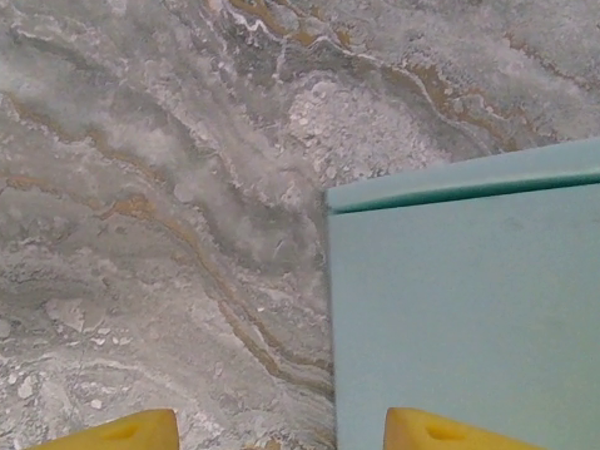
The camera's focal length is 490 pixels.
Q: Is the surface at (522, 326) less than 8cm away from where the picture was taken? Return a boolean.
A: false
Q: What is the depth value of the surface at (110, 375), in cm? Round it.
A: It's about 13cm away.
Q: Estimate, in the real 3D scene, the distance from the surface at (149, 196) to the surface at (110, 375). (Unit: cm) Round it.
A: Close to 5cm.
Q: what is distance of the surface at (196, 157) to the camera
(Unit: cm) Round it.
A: I'd estimate 15cm.
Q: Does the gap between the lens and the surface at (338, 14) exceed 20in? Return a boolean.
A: false
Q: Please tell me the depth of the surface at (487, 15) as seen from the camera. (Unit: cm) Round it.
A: 21cm.
